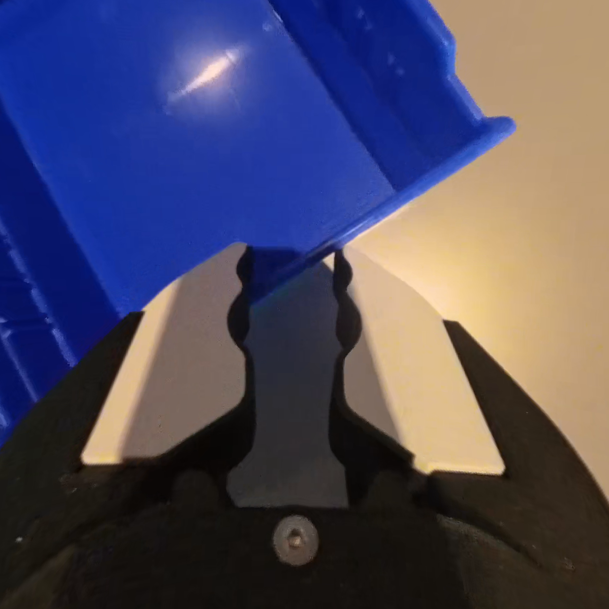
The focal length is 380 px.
Input: I'm trying to figure out if the spot at pixel (23, 267) or the spot at pixel (399, 50) is closer to the camera. Which?
Output: the spot at pixel (399, 50)
Input: The spot at pixel (448, 61) vs the spot at pixel (194, 462): is the first one farther from the camera?
Output: yes
Input: What distance separates the spot at pixel (542, 259) from the camera?
Output: 21.5 cm
Input: I want to know how far the spot at pixel (597, 149) is from the camera.
Output: 21.0 cm
Input: What's the range from the camera to the spot at pixel (390, 269)?
Output: 22.4 cm
